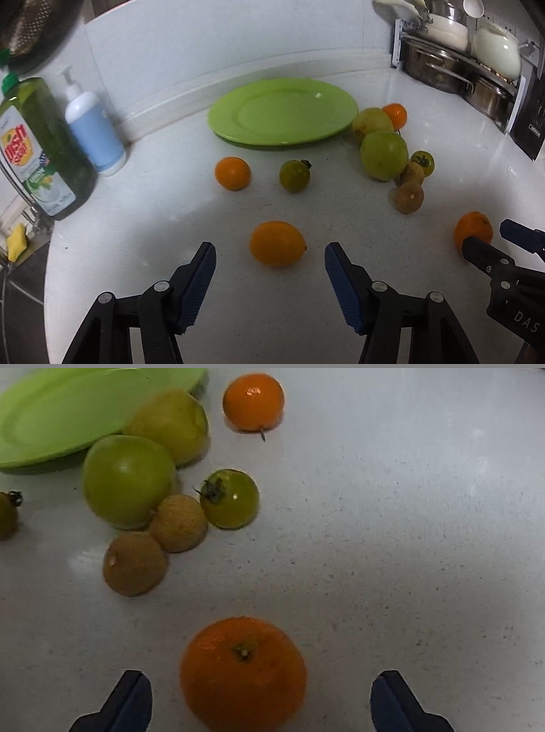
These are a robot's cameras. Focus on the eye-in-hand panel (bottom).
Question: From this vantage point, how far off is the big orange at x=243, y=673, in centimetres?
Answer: 11.8 cm from the camera.

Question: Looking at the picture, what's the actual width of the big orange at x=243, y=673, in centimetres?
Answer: It measures about 4.1 cm.

